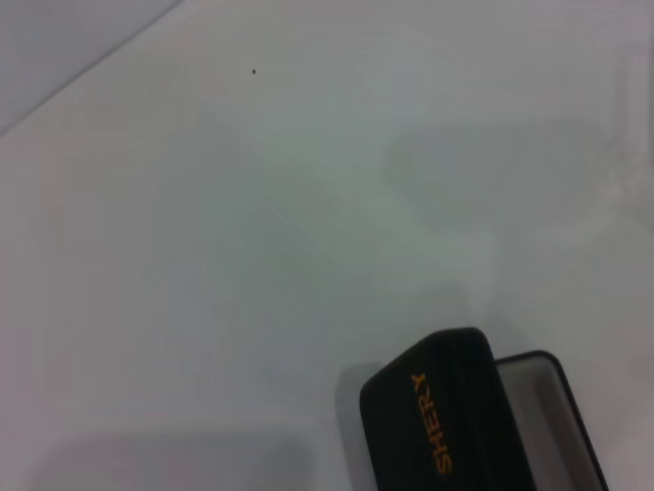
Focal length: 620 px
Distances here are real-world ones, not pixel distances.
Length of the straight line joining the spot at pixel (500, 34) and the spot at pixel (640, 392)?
181 millimeters
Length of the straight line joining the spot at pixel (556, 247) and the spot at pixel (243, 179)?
144 millimeters
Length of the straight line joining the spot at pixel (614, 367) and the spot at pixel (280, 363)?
133 millimeters
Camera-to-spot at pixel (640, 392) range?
243 millimeters
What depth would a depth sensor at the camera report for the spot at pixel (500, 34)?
314 millimeters
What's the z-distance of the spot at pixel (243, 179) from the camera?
296 millimeters
